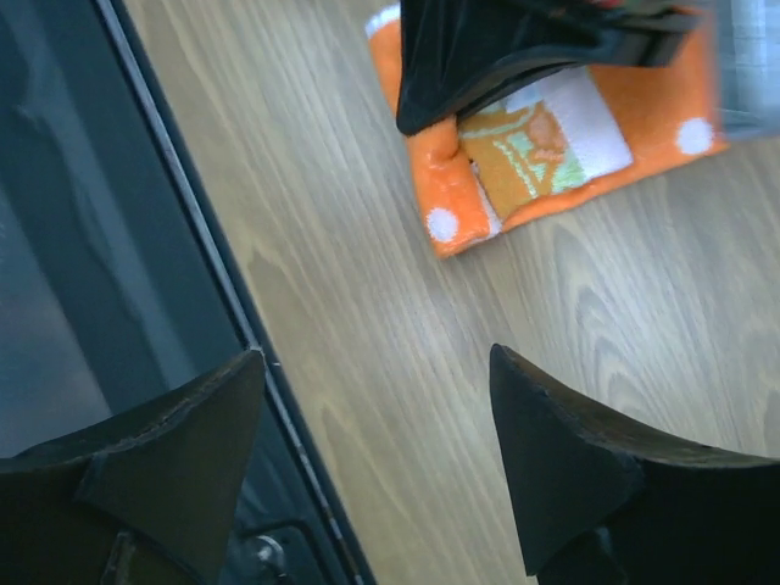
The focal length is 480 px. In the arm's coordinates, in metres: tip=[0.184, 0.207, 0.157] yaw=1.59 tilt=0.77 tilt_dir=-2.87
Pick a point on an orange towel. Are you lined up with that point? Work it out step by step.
Orange towel: at (662, 109)
Where the gripper would land if lowered vertically: (437, 299)
Gap right in the picture ≈ 0.107 m
Gap up in the picture ≈ 0.094 m
Picture right, in the arm's axes = (cos(yaw), sin(yaw)) = (cos(1.59), sin(1.59)) = (-0.019, 1.000)
Picture up, in the arm's axes = (-sin(yaw), cos(yaw)) = (-1.000, -0.019)
Move = gap right × picture right + gap up × picture up = 0.107 × (-0.019, 1.000) + 0.094 × (-1.000, -0.019) = (-0.096, 0.105) m
Goal = tip + move = (0.184, 0.207) + (-0.096, 0.105) = (0.088, 0.312) m
Length of the move = √((-0.096)² + 0.105²) = 0.142 m
Lined up (within 0.02 m)? 0.142 ≥ 0.02, so no
